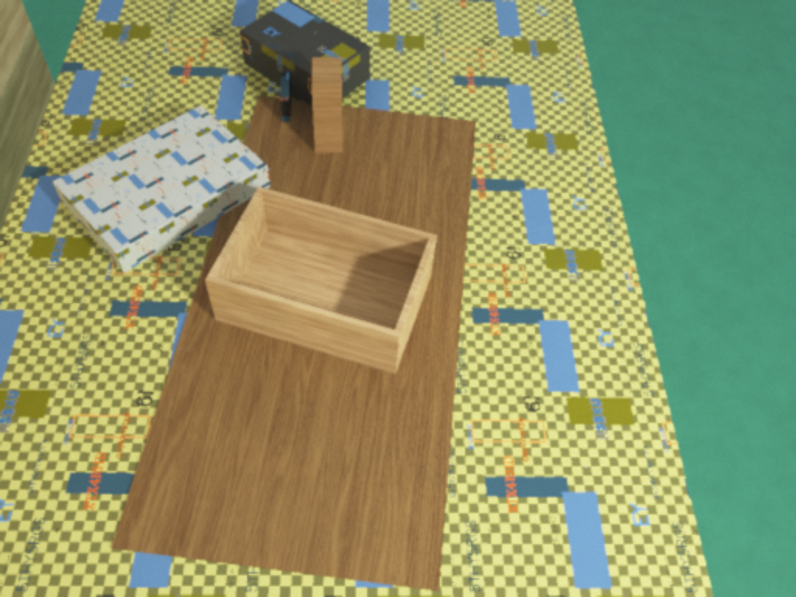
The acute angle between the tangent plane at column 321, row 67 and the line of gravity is 89 degrees.
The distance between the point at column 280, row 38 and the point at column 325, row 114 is 17 centimetres.
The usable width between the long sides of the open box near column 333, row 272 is 12 centimetres.
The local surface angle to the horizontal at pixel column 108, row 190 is 0 degrees.
